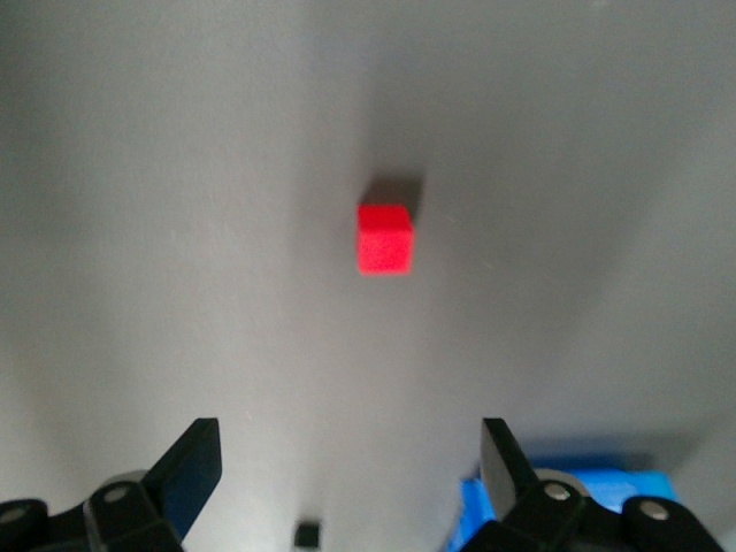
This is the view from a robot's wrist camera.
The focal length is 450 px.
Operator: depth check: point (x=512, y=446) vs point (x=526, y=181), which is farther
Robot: Point (x=526, y=181).
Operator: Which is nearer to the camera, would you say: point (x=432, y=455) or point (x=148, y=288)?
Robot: Point (x=148, y=288).
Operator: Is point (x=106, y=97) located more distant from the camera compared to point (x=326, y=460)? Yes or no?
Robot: No.
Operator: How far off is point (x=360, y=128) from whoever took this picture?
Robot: 28.3cm.
